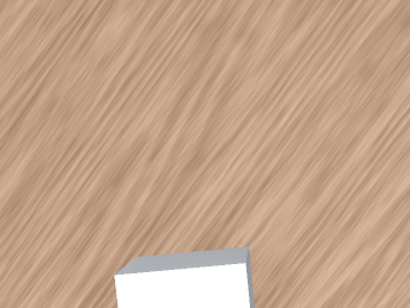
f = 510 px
> What is the distance between the camera and point (53, 53)?
about 10.4 inches
> From this vantage point, how far off is point (8, 275)?
about 10.6 inches
> Give me the range from the camera to point (83, 209).
about 10.4 inches
> how far away is point (273, 187) from point (83, 209)
about 3.8 inches
> In three-dimensional space, how far apart are point (148, 294) and point (170, 185)?
about 2.3 inches
> How much is the distance from point (8, 275) to point (284, 233)?
about 5.6 inches
> Tell me the distance from the viewpoint to point (148, 294).
about 8.9 inches
> How far off is point (273, 187) from whoever took this picture?
about 10.0 inches
